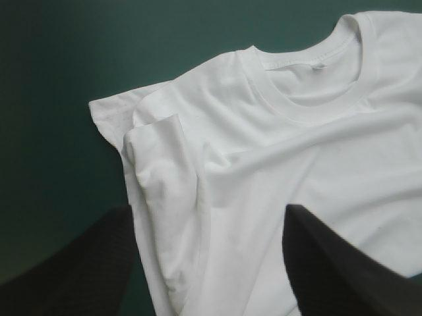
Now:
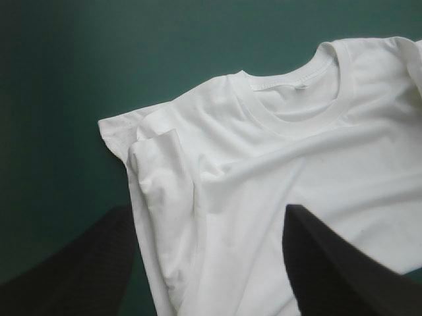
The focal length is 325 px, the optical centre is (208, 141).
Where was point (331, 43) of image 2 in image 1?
[354, 16]
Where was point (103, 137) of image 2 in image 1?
[94, 121]
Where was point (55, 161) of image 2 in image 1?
[41, 148]
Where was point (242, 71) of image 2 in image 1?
[253, 46]
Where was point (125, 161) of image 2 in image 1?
[120, 149]
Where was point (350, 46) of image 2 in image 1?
[375, 20]
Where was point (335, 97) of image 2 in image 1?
[356, 79]
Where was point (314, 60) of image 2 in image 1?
[334, 35]
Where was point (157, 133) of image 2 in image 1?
[157, 119]
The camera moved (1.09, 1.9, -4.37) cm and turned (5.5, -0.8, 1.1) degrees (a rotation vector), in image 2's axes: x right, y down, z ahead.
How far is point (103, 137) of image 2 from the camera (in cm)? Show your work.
Same point in image 1: (94, 121)
Lens distortion: small
Without the rotation = (94, 121) rotated by (-5.5, 0.8, -1.1) degrees = (99, 154)
Parallax in y = 154 - 137 = 17 px
Pixels from centre = 154 - 141 = 13 px
Depth = (focal length · move down - pixels from centre · move ahead) / parallax = (325 · 1.9 - 13 · (-4.37)) / 17 = (617.5 - (-56.81)) / 17 = 674.31 / 17 = 39.7 cm
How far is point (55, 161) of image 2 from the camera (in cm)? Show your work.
Same point in image 1: (41, 148)
Lens distortion: small
Without the rotation = (41, 148) rotated by (-5.5, 0.8, -1.1) degrees = (46, 182)
Parallax in y = 182 - 161 = 21 px
Pixels from centre = 182 - 141 = 41 px
Depth = (focal length · move down - pixels from centre · move ahead) / parallax = (325 · 1.9 - 41 · (-4.37)) / 21 = (617.5 - (-179.17)) / 21 = 796.67 / 21 = 37.9 cm
